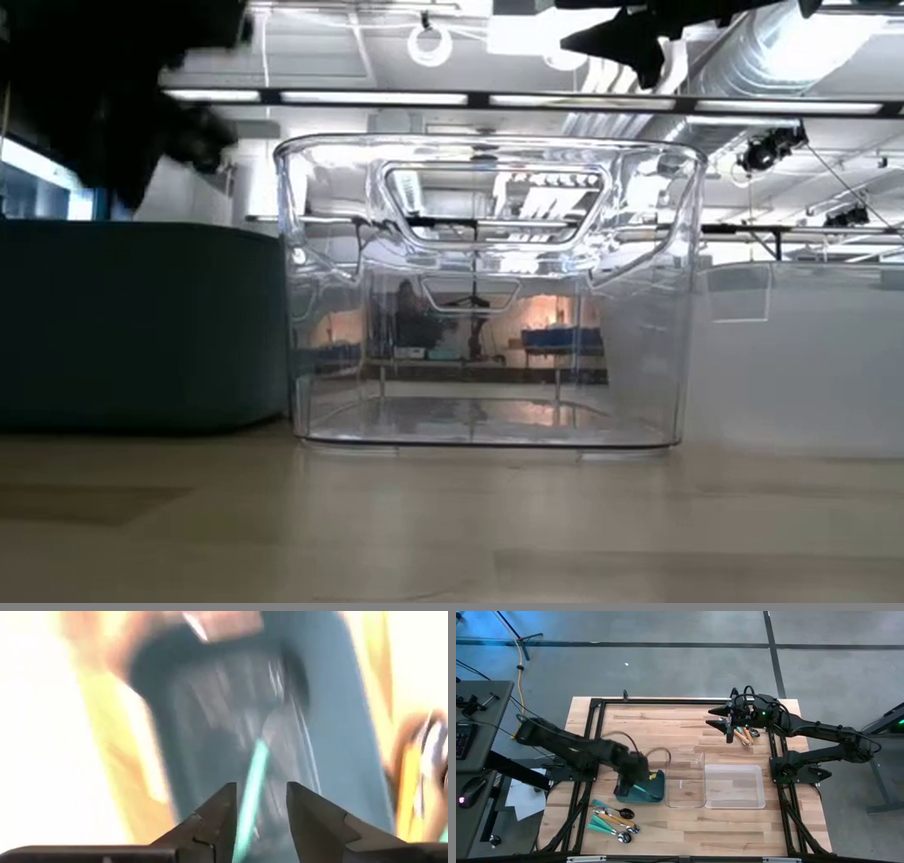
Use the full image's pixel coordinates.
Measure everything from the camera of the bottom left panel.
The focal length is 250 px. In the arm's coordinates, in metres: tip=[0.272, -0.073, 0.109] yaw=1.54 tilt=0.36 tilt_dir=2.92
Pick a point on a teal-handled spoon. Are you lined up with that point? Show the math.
Teal-handled spoon: at (258, 760)
Spot straight below the gripper: (243, 772)
Offset right in the picture ≈ 0.013 m
Offset up in the picture ≈ 0.010 m
Picture right, in the arm's axes = (cos(yaw), sin(yaw)) = (cos(1.54), sin(1.54)) = (0.031, 1.000)
Picture up, in the arm's axes = (-sin(yaw), cos(yaw)) = (-1.000, 0.031)
Move = offset right · picture right + offset up · picture up = 0.013 · (0.031, 1.000) + 0.010 · (-1.000, 0.031) = (-0.010, 0.013) m
Target = tip + move = (0.272, -0.073) + (-0.010, 0.013) = (0.262, -0.060) m
Length of the move = √((-0.010)² + 0.013²) = 0.016 m
Lined up (within 0.02 m)? 0.016 < 0.02, so yes
